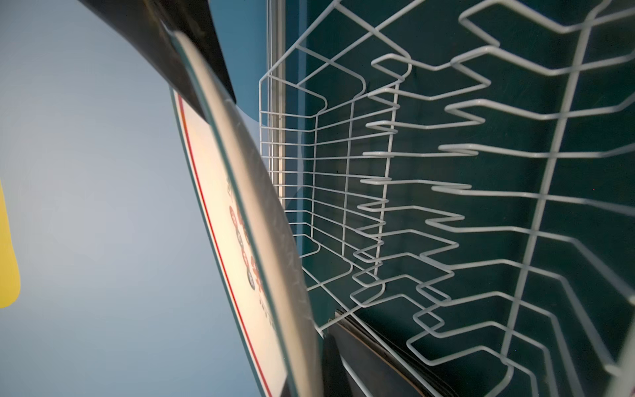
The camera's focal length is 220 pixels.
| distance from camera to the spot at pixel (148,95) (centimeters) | 37.2 |
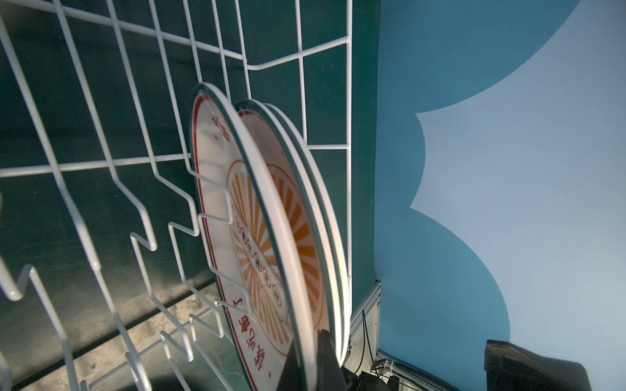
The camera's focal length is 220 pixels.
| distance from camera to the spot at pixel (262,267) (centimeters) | 13.8 |
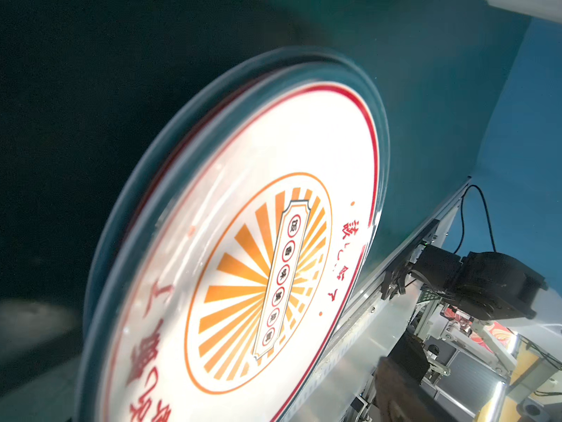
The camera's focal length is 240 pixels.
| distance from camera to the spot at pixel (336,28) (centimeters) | 11.9 |
